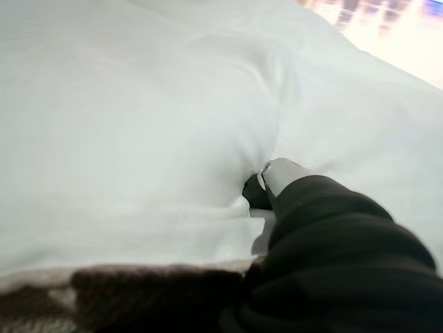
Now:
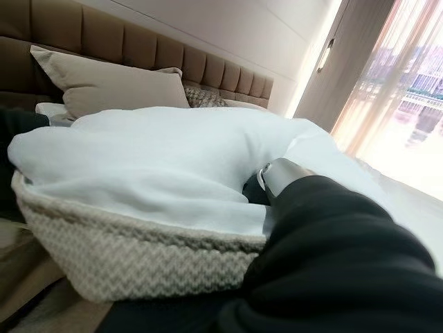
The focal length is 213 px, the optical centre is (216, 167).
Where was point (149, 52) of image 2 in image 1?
out of view
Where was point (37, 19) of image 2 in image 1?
out of view
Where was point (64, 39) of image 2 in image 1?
out of view
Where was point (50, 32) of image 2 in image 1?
out of view
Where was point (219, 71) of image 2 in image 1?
out of view
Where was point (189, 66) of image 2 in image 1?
out of view
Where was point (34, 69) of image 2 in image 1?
out of view
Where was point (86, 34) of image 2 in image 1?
out of view
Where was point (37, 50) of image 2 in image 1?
out of view
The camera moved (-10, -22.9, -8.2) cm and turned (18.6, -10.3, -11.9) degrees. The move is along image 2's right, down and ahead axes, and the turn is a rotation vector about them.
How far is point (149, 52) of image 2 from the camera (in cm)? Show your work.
Same point in image 1: out of view, so can't triangulate
Depth by eye ~ 113.8 cm
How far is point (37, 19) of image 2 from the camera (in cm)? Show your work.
Same point in image 1: out of view, so can't triangulate
Depth by eye ~ 81.6 cm
